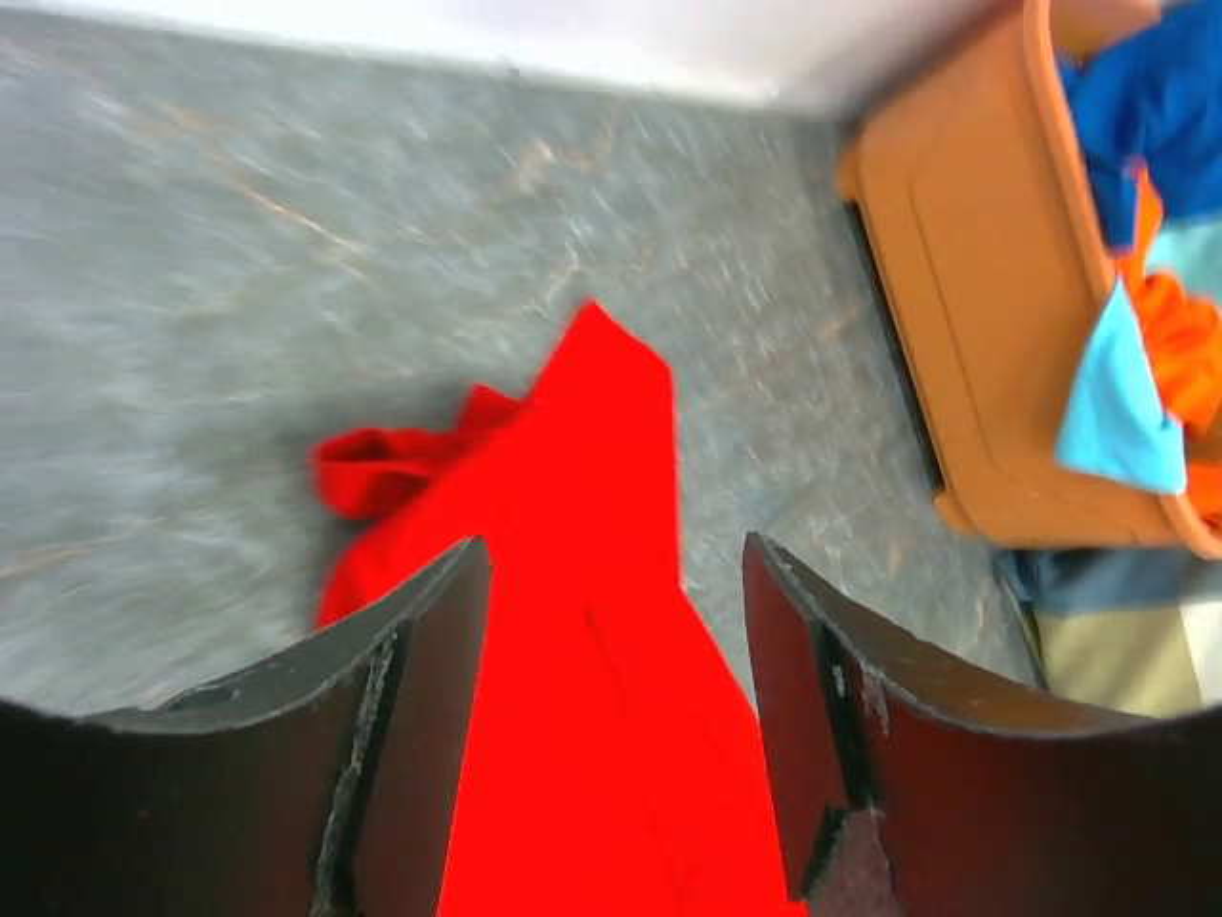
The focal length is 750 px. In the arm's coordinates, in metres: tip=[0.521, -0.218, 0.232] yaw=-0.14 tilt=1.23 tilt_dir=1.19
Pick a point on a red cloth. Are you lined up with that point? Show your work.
Red cloth: pixel (613, 791)
Going straight down, the gripper lands at: (348, 617)
Gap right in the picture ≈ 0.129 m
Gap up in the picture ≈ -0.078 m
Picture right, in the arm's axes = (cos(yaw), sin(yaw)) = (cos(-0.14), sin(-0.14)) = (0.990, -0.140)
Picture up, in the arm's axes = (-sin(yaw), cos(yaw)) = (0.140, 0.990)
Move = gap right × picture right + gap up × picture up = 0.129 × (0.990, -0.140) + (-0.078) × (0.140, 0.990) = (0.117, -0.095) m
Target = tip + move = (0.521, -0.218) + (0.117, -0.095) = (0.638, -0.313) m
Distance to move = √(0.117² + (-0.095)²) = 0.151 m
Lined up (within 0.02 m)? 0.151 ≥ 0.02, so no
